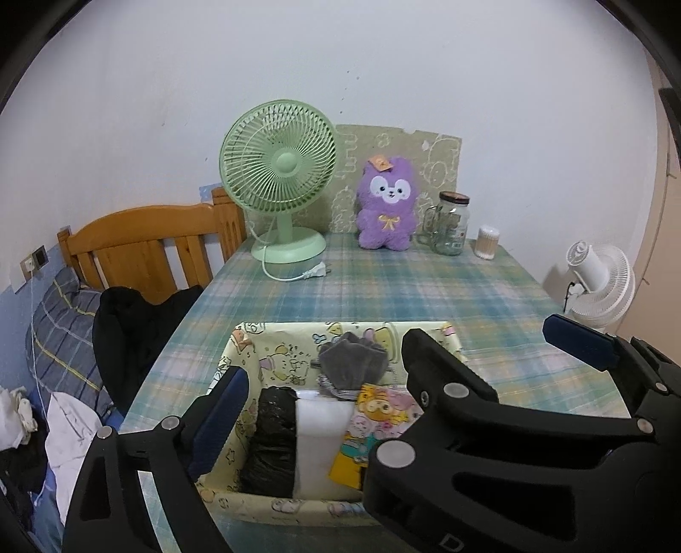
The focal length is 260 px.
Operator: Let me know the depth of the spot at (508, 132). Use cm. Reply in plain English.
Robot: The spot at (508, 132) appears at a camera distance of 49.4 cm.
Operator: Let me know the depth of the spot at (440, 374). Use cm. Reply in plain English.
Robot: The spot at (440, 374) appears at a camera distance of 7.9 cm.
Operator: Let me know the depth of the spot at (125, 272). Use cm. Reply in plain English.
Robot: The spot at (125, 272) appears at a camera distance of 70.7 cm.
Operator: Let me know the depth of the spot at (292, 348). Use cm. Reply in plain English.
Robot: The spot at (292, 348) appears at a camera distance of 23.2 cm.
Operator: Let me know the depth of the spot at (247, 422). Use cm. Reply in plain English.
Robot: The spot at (247, 422) appears at a camera distance of 20.1 cm.
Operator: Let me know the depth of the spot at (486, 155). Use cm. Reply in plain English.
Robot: The spot at (486, 155) appears at a camera distance of 54.0 cm.
